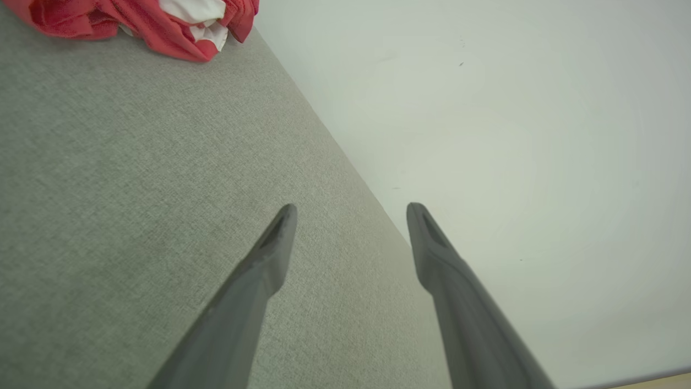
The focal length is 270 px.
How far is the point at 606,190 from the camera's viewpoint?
0.62 meters

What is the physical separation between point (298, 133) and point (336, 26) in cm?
30.7

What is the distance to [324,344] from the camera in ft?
0.73

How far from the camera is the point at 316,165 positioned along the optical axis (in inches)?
13.49

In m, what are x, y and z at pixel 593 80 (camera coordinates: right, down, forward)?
(0.498, -0.229, 0.515)

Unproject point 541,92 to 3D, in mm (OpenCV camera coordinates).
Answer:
(404, -211, 540)

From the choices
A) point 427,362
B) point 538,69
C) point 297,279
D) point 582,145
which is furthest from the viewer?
point 582,145

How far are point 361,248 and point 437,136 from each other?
0.38 metres

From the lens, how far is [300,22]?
522 millimetres

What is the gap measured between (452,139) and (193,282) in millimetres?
588

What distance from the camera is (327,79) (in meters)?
0.57

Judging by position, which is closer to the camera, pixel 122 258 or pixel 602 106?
pixel 122 258

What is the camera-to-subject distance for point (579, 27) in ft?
1.56

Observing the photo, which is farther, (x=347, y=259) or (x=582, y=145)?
(x=582, y=145)

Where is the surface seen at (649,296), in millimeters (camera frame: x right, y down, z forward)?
(966, 321, 765)

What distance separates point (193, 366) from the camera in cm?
5.2

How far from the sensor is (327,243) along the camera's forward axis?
283 mm

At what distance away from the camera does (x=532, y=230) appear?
703mm

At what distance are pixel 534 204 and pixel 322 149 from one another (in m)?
0.59

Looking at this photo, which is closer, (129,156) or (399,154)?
(129,156)

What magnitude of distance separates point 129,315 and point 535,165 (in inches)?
29.49

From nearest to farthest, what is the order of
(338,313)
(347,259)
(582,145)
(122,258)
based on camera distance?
1. (122,258)
2. (338,313)
3. (347,259)
4. (582,145)

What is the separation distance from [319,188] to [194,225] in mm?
165
